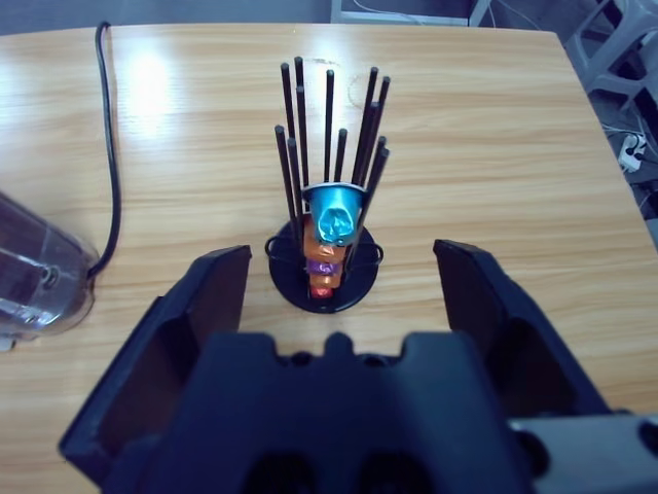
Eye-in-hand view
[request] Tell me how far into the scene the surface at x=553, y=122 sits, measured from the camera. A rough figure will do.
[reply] 0.40 m.
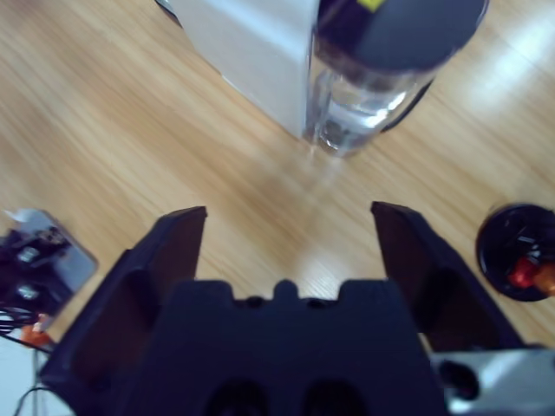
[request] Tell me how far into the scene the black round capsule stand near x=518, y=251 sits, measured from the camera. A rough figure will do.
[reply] 0.28 m.
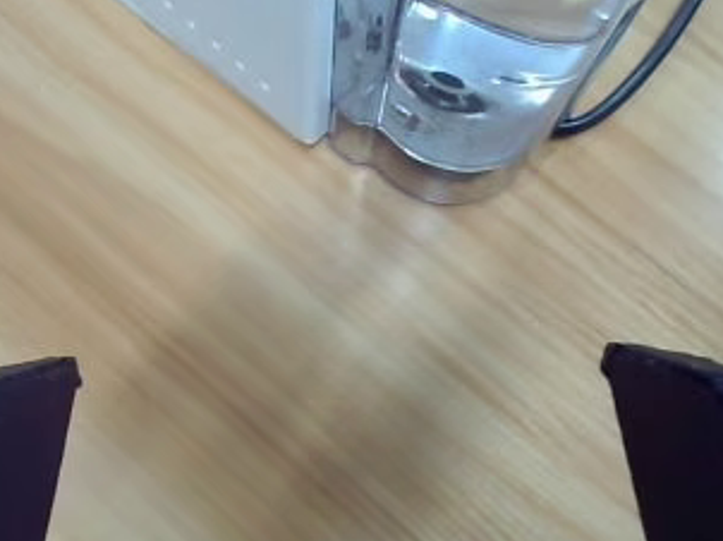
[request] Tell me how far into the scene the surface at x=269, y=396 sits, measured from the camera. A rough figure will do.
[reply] 0.25 m.
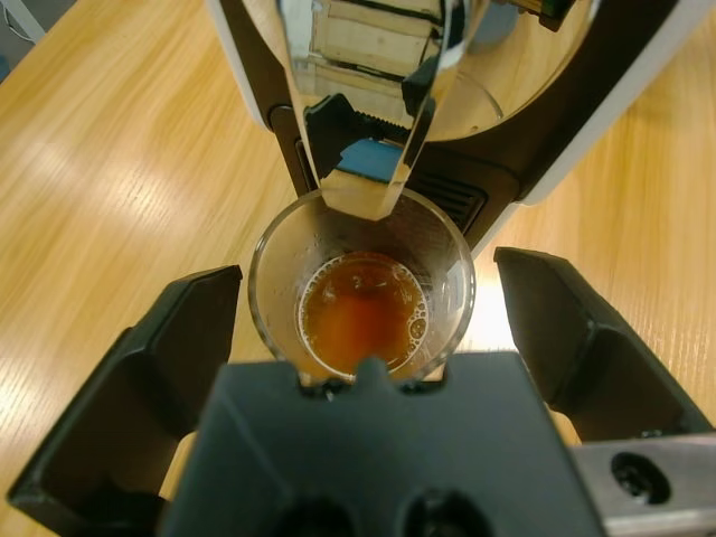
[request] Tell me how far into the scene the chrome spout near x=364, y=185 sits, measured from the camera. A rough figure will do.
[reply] 0.07 m.
